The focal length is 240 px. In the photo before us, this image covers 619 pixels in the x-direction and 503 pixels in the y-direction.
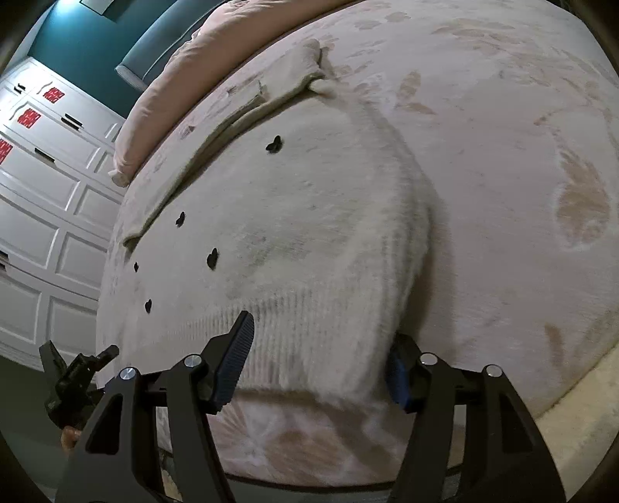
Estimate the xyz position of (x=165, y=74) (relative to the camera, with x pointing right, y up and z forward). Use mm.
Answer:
(-479, 600, 515)

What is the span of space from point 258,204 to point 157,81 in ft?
2.653

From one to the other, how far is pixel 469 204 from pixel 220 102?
0.540 metres

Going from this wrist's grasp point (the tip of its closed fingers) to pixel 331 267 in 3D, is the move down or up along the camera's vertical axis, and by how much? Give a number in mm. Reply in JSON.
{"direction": "up", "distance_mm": 29}

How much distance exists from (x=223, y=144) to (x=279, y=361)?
0.273 metres

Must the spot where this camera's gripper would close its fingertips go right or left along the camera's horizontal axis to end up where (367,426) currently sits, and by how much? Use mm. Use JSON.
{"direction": "right", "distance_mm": 30}

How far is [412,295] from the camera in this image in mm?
116

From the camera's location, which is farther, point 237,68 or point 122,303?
point 237,68

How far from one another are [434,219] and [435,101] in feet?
0.371

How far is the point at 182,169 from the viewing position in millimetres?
299

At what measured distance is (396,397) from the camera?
0.075 m

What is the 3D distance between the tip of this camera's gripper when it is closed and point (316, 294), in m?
0.015

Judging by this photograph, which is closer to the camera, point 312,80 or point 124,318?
point 312,80

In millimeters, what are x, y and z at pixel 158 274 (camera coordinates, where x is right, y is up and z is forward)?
(-206, -28, 279)

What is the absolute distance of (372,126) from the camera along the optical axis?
15.5 centimetres

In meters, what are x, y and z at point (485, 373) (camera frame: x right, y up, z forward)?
(0.065, -0.044, 0.061)

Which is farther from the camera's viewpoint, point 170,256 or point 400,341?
point 170,256

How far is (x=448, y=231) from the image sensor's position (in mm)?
116

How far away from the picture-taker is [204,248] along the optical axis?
0.740 feet

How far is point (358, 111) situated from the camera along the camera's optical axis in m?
0.168

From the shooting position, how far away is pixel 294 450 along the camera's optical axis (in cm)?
11.5

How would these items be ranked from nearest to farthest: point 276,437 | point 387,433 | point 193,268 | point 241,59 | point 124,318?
point 387,433
point 276,437
point 193,268
point 124,318
point 241,59

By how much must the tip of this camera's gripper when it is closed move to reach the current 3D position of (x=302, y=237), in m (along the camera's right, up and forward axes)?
(-0.005, 0.047, 0.027)

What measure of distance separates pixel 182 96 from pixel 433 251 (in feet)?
2.763

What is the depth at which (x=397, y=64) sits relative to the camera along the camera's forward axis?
0.187m

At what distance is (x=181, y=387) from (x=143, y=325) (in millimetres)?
290

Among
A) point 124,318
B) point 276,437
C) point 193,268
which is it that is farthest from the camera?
point 124,318
